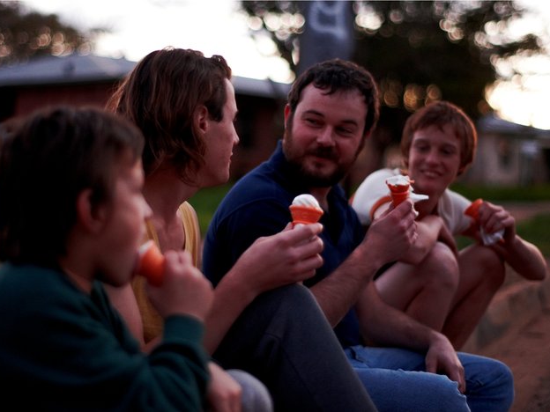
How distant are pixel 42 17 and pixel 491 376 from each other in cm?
3969

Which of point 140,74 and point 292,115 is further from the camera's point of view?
point 292,115

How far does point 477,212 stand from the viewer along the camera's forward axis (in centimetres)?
350

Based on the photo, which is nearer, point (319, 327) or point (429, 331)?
point (319, 327)

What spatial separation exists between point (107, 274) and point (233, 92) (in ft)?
3.35

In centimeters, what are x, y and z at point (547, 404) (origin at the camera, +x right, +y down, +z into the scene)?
(148, 108, 384)

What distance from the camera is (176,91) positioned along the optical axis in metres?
2.18

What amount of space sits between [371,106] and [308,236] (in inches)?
52.7

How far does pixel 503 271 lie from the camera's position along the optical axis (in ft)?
12.0

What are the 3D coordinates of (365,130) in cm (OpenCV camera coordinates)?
(42, -35, 329)

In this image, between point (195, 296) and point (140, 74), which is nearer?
point (195, 296)

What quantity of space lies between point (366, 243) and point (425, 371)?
0.66 m

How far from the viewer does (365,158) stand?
34949mm

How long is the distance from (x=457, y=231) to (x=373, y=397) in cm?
162

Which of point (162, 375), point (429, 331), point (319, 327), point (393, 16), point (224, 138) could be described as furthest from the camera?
point (393, 16)

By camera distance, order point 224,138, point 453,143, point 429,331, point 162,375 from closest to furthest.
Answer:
point 162,375 → point 224,138 → point 429,331 → point 453,143

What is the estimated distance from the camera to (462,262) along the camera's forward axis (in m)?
3.63

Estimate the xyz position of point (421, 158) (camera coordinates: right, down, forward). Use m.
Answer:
(0.74, -0.24, 3.59)

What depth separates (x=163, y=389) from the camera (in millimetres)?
1390

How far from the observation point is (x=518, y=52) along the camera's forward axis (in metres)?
27.5

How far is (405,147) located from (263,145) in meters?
25.2

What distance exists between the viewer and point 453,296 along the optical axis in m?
3.30

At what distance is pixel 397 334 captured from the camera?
9.83 ft
